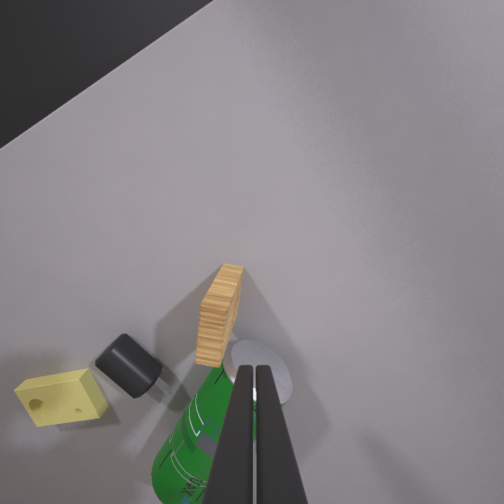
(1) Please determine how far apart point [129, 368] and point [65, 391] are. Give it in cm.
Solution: 7.9
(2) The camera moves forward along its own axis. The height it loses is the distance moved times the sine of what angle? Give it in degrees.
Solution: 69
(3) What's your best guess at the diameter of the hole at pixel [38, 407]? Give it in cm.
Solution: 1.8
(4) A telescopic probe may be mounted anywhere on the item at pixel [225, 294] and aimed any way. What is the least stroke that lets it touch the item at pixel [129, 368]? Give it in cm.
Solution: 6.6
